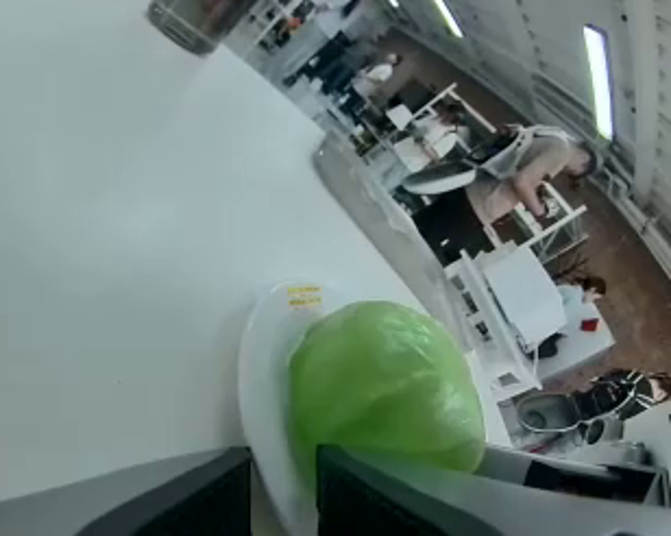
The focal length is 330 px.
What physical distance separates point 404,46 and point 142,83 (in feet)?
23.418

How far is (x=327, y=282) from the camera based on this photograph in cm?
24.4

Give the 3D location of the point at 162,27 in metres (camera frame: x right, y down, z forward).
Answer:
(-0.154, -0.230, 0.243)

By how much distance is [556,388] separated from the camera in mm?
3155

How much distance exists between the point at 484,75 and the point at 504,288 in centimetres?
498.1

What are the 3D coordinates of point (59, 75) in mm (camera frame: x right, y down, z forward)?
(-146, -109, 128)

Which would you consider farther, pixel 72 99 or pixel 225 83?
pixel 225 83

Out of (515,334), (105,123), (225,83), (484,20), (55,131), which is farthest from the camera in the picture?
(484,20)

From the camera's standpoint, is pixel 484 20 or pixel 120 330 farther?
pixel 484 20

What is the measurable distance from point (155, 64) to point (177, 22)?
7.2 centimetres

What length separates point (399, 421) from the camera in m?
0.115

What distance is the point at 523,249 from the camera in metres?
1.530

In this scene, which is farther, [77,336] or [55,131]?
[55,131]

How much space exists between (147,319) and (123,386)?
0.029 m

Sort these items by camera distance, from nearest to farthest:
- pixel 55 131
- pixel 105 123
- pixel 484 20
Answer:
pixel 55 131, pixel 105 123, pixel 484 20

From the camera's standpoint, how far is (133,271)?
0.116 meters

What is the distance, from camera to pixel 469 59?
515.9 cm

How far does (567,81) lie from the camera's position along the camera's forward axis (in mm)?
3306

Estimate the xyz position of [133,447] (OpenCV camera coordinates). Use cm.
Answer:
(-6.1, 5.6, 8.2)

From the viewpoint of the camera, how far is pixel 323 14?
2.903 metres

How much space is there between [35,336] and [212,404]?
0.221ft

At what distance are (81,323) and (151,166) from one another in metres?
0.100

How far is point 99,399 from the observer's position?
0.081m
